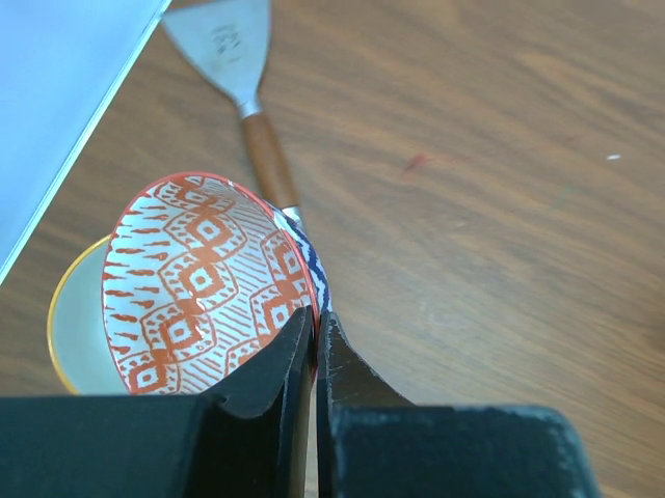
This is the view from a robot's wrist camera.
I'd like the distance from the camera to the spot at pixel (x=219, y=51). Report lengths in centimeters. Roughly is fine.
31 centimeters
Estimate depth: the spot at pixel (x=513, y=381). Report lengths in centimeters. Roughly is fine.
32 centimeters
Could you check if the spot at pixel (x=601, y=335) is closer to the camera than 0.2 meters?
no
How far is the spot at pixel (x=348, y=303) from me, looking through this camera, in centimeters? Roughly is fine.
31 centimeters
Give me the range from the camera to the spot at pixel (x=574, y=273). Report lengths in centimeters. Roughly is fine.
33 centimeters
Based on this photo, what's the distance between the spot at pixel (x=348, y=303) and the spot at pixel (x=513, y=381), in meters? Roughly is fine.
0.15 meters
